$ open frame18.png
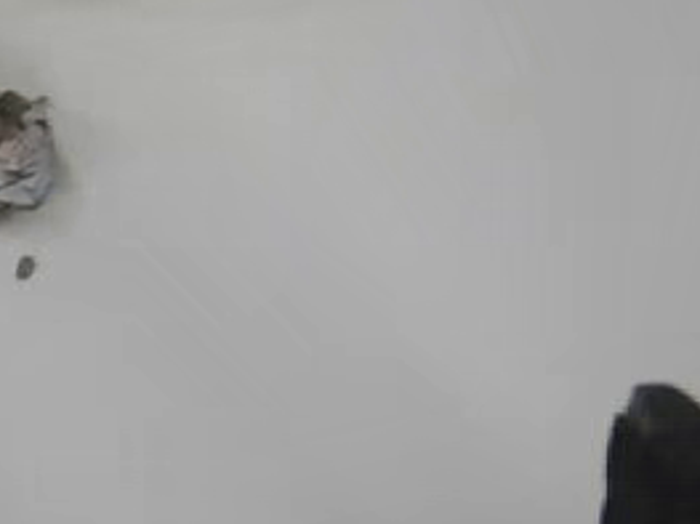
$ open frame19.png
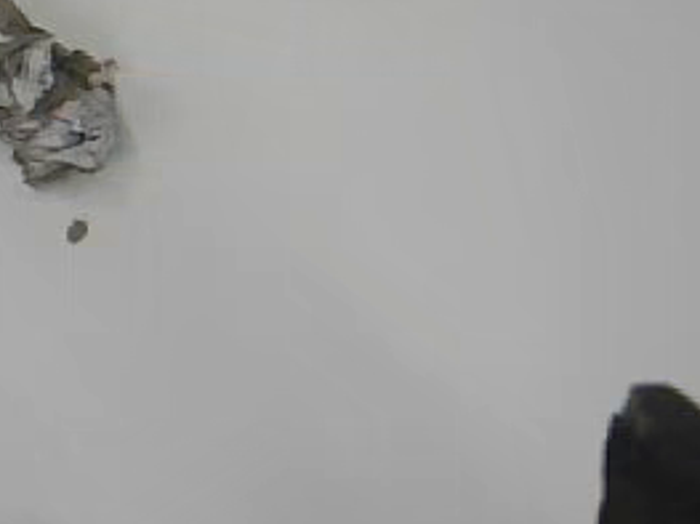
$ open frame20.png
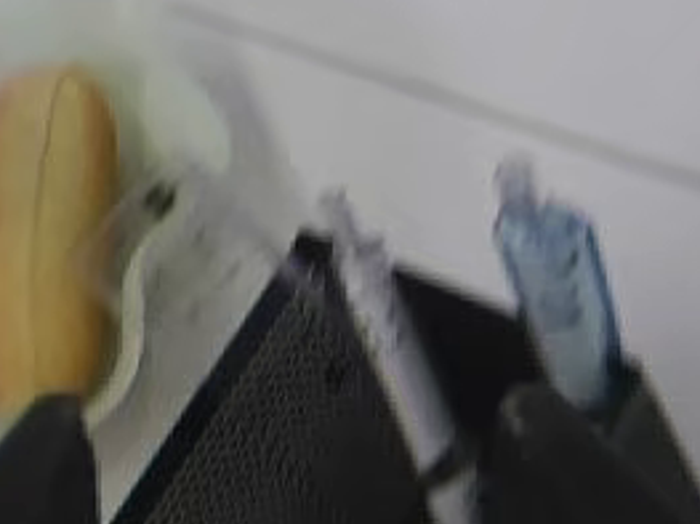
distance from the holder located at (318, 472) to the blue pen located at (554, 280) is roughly 105 mm
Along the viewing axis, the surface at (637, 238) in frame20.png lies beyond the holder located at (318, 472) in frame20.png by 67 mm.
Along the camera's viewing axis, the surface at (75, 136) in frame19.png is 360 mm out.
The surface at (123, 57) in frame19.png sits 377 mm from the camera.
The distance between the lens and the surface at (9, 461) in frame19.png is 350 mm.
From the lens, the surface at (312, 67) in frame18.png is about 386 mm away.
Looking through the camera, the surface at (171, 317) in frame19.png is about 360 mm away.
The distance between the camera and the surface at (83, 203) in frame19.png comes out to 367 mm.
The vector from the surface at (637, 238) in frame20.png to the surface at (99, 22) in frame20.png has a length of 175 mm.
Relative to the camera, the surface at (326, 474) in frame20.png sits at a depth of 283 mm.
